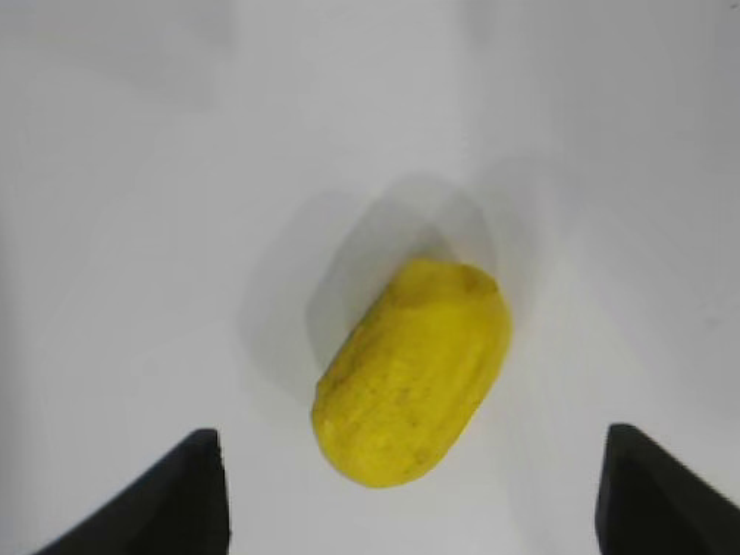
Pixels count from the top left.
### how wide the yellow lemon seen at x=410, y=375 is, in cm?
4.1 cm

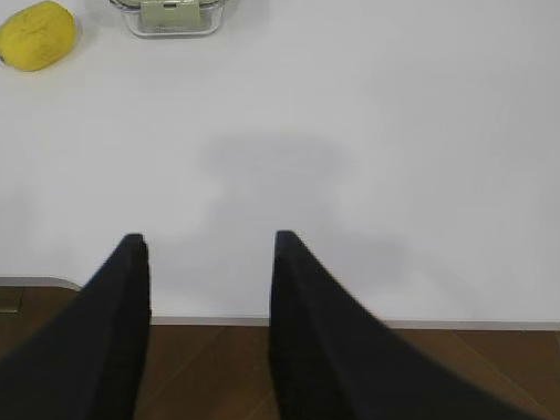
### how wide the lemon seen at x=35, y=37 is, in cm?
4.6 cm

